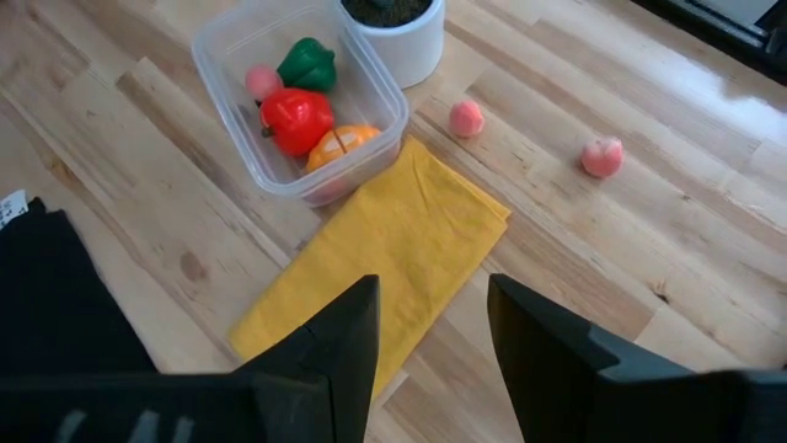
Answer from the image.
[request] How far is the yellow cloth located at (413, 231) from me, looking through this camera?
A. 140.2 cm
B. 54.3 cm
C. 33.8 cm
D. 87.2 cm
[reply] C. 33.8 cm
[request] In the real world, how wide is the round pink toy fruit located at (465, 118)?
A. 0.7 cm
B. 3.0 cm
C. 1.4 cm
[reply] B. 3.0 cm
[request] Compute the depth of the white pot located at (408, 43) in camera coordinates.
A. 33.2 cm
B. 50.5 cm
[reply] A. 33.2 cm
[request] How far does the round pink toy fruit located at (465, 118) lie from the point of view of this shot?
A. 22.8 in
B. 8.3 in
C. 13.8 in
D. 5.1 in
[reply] C. 13.8 in
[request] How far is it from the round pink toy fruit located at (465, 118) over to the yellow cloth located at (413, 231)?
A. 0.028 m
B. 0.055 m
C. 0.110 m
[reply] C. 0.110 m
